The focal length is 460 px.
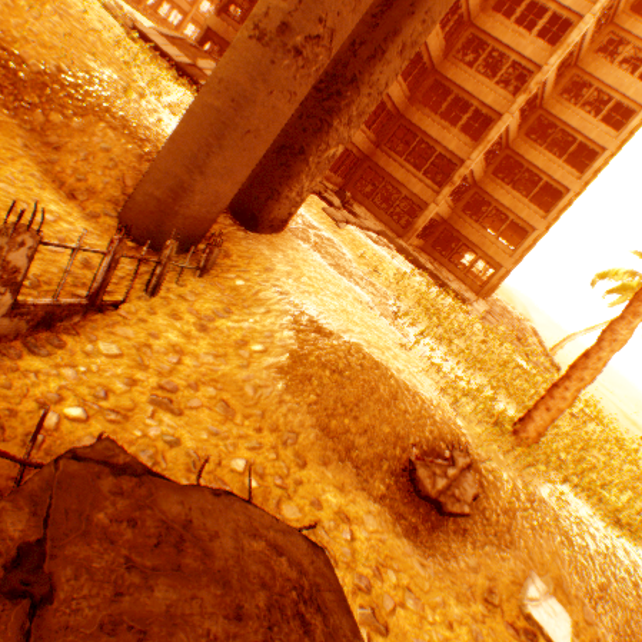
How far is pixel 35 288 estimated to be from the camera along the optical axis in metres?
6.31

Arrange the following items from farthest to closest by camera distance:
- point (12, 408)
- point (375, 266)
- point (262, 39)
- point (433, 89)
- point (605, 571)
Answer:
point (433, 89) → point (375, 266) → point (605, 571) → point (262, 39) → point (12, 408)

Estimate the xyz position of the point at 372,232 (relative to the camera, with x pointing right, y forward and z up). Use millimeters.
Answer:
(2371, 20344, 4114)

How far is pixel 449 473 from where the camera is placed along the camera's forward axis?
7.41m

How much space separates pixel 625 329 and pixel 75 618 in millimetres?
9829

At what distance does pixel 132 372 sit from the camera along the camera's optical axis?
6117mm

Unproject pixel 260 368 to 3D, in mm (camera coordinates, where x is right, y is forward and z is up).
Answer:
(-951, 7606, -712)

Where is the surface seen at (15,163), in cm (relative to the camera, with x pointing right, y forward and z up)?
(-550, 828, 288)

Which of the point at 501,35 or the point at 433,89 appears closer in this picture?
the point at 501,35

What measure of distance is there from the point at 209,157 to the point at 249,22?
2.47m

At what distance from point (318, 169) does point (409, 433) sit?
6.81 metres

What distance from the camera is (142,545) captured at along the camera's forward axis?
353cm

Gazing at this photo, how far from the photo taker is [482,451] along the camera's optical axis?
27.4ft

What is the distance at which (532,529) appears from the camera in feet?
25.9

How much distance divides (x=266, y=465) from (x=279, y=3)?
7.34 m

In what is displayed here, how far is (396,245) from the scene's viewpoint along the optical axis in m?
20.3

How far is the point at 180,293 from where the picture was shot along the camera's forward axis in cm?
843

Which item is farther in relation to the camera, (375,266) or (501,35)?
(501,35)

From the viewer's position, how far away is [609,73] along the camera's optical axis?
81.2 feet

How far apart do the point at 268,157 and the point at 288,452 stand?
282 inches

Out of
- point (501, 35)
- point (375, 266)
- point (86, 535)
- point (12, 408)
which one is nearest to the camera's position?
point (86, 535)

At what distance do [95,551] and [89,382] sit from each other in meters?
2.74

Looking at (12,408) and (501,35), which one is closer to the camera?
(12,408)
